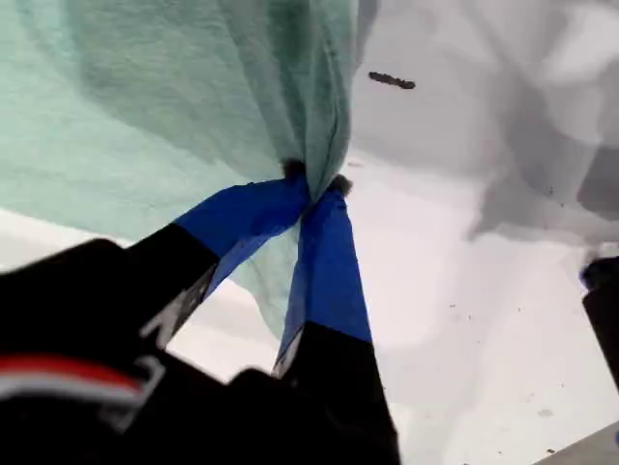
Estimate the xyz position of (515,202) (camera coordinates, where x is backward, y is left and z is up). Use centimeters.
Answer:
(-20.7, -9.1, 1.3)

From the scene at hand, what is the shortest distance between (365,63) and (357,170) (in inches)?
1.89

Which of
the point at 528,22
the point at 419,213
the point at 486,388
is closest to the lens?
the point at 528,22

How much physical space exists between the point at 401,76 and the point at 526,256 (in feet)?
0.35

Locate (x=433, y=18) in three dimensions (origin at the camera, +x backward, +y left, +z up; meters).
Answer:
(-0.165, -0.044, 0.074)

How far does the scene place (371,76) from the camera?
0.18 m

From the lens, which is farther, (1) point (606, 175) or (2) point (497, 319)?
(2) point (497, 319)

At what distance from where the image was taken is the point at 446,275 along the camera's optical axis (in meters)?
0.24

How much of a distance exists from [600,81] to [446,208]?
7.5cm

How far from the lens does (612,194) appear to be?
19.5 cm

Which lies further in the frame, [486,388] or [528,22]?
[486,388]

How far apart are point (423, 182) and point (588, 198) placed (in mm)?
67

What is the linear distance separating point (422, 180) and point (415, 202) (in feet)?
0.04

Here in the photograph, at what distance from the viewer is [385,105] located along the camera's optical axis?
18.9 cm

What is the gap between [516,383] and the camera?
296 mm

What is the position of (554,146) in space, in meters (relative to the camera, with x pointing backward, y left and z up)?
(-0.188, -0.097, 0.034)

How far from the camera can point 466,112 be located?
18.5 centimetres

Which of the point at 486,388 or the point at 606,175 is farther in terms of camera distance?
the point at 486,388

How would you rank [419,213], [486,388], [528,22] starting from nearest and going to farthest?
1. [528,22]
2. [419,213]
3. [486,388]

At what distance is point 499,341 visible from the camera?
27.2 centimetres

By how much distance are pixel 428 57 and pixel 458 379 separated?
0.21 metres

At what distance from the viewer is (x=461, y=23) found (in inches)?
6.50

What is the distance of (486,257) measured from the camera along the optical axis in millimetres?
230
